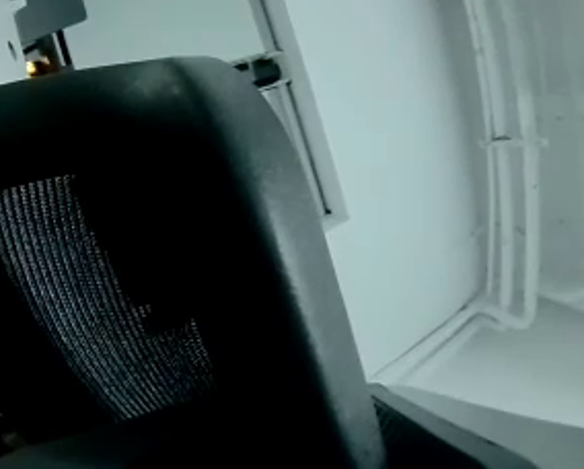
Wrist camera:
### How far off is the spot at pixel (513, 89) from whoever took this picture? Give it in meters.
1.33 m.

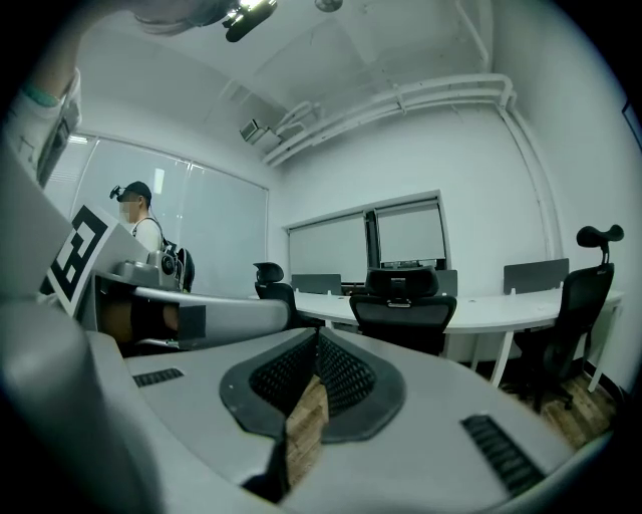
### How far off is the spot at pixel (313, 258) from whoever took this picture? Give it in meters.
2.12 m.

